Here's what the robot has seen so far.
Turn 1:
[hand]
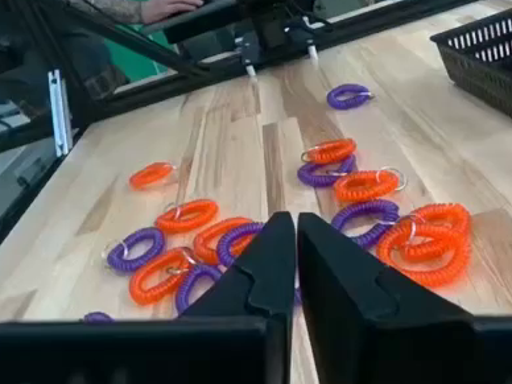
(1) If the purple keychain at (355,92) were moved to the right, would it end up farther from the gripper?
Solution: Yep
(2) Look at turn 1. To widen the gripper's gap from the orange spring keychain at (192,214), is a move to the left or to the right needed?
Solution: Right
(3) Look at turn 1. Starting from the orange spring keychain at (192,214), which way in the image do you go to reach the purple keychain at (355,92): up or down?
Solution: Up
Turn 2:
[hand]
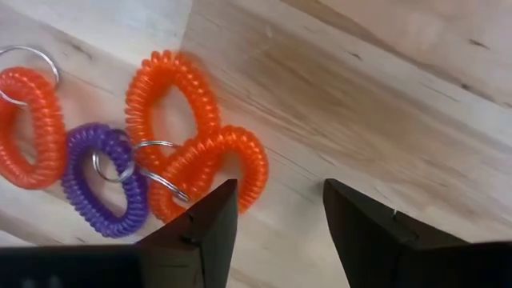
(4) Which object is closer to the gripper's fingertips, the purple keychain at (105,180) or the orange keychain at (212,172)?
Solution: The orange keychain
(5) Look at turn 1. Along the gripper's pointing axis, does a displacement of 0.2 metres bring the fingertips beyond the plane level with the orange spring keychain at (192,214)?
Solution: Nope
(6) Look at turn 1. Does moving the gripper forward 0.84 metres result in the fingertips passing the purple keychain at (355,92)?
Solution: Yep
